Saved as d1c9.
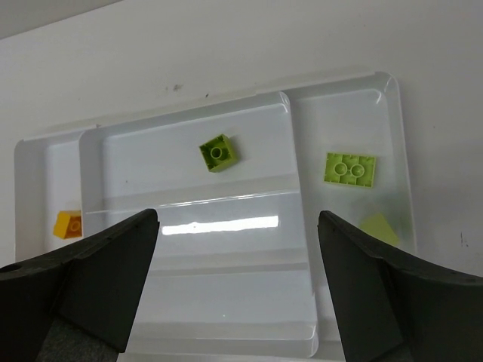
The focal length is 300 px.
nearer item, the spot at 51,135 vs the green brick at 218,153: green brick at 218,153
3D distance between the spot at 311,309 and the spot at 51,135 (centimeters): 38.9
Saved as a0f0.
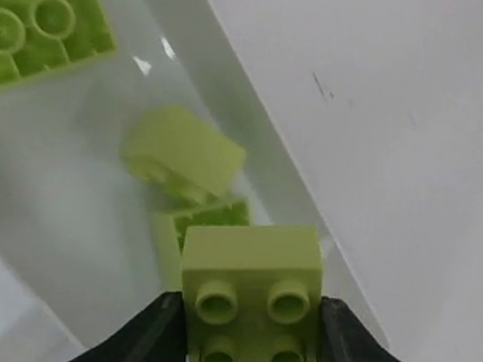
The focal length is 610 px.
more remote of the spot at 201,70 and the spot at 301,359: spot at 201,70
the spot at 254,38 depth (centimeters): 25.2
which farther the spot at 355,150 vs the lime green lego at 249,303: spot at 355,150
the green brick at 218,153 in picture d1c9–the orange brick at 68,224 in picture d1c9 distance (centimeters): 21.2
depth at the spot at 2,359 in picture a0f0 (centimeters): 20.7
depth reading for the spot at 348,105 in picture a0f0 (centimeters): 27.6
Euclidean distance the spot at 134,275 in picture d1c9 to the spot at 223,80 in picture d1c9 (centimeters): 28.9
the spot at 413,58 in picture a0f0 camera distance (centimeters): 29.4
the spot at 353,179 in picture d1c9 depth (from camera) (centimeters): 29.3
